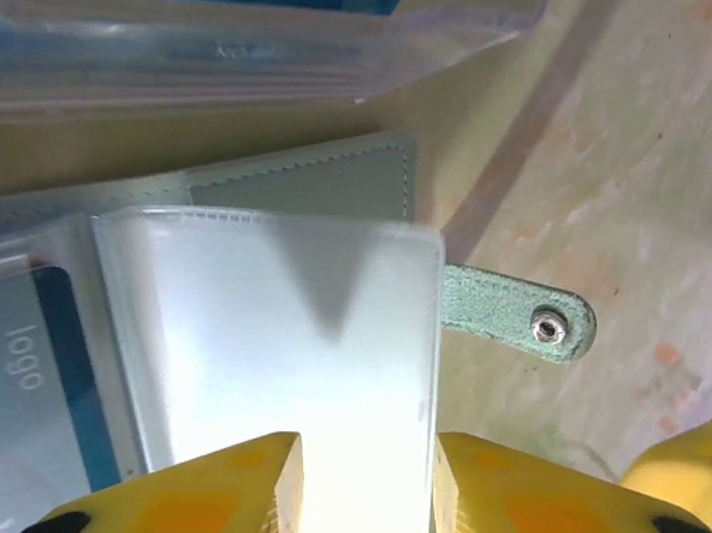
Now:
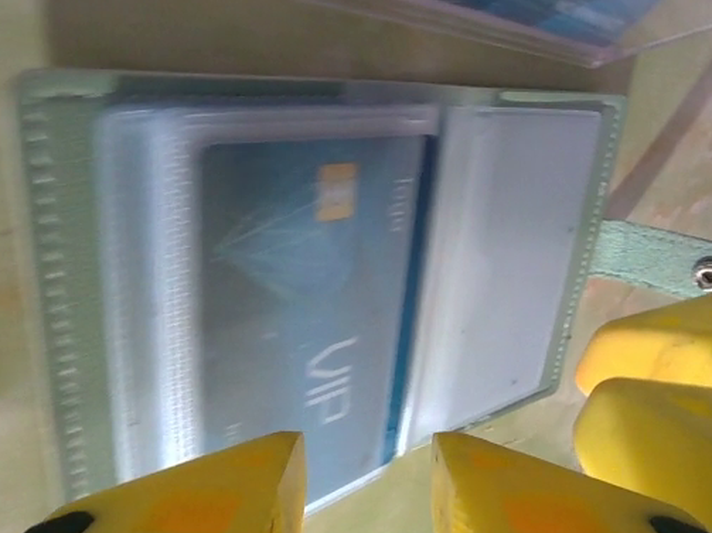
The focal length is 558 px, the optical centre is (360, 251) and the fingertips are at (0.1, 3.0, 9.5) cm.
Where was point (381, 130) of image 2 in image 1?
out of view
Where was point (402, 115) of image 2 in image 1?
out of view
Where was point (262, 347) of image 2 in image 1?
out of view
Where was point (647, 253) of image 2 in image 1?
[483, 301]
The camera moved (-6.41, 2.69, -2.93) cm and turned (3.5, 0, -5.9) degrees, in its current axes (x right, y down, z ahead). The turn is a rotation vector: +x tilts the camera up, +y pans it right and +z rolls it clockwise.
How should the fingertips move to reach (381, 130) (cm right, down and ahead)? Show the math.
In image 1: out of view, so can't triangulate
Estimated depth ≈ 10.7 cm
Right of the camera = (x − centre x) × depth ÷ focal length = (381 − 360) × 10.7 ÷ 558 = 0.4 cm
Down from the camera = (y − centre y) × depth ÷ focal length = (130 − 251) × 10.7 ÷ 558 = -2.3 cm
Offset = (right, down, depth) − fingertips = (0.4, -2.3, 10.7) − (0.1, 3.0, 9.5) = (0.3, -5.3, 1.2) cm
Between the fingers? no
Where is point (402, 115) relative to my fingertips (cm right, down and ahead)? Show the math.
In image 1: out of view, so can't triangulate
Estimated depth ≈ 11.1 cm
Right of the camera = (x − centre x) × depth ÷ focal length = (402 − 360) × 11.1 ÷ 558 = 0.8 cm
Down from the camera = (y − centre y) × depth ÷ focal length = (115 − 251) × 11.1 ÷ 558 = -2.7 cm
Offset = (right, down, depth) − fingertips = (0.8, -2.7, 11.1) − (0.1, 3.0, 9.5) = (0.7, -5.7, 1.6) cm
Between the fingers? no
